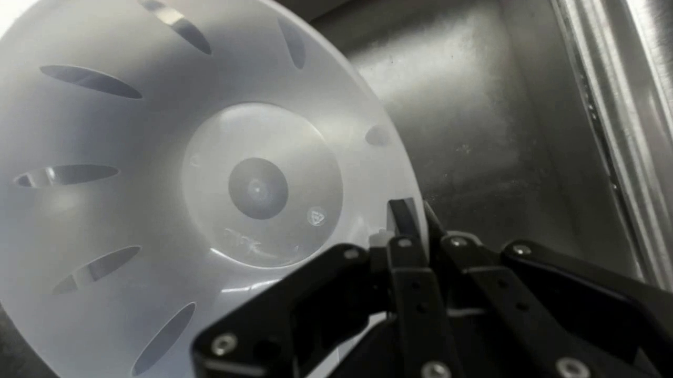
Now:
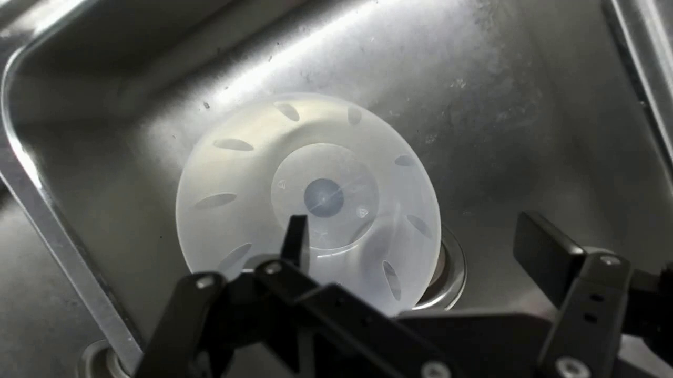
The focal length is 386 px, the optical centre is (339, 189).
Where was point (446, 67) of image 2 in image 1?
[453, 132]
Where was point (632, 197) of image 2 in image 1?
hidden
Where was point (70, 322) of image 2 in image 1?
hidden
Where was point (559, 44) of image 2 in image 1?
[565, 129]
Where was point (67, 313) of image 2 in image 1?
hidden
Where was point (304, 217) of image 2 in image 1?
on the gripper
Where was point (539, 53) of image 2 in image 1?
[546, 132]
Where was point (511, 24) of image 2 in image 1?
[521, 100]
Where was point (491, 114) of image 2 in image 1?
[493, 183]
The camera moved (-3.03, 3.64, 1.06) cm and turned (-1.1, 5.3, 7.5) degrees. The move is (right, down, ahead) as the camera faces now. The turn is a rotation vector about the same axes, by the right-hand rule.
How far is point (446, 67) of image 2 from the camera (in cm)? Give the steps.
Same point in image 1: (453, 132)
Lens distortion: small
With the camera's turn undone = (453, 132) rotated by (1.1, -5.3, -7.5) degrees = (407, 114)
Shift in y = 114 - 67 = 47 px
Pixels from centre = 114 - 189 = -75 px
Depth = (focal length * move down - pixels from centre * move ahead) / shift = (386 * 3.64 - (-75) * 1.06) / 47 = (1405.04 - (-79.5)) / 47 = 1484.54 / 47 = 31.6 cm
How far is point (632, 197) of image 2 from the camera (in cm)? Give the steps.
Same point in image 1: hidden, so can't triangulate
Depth ~ 28.8 cm
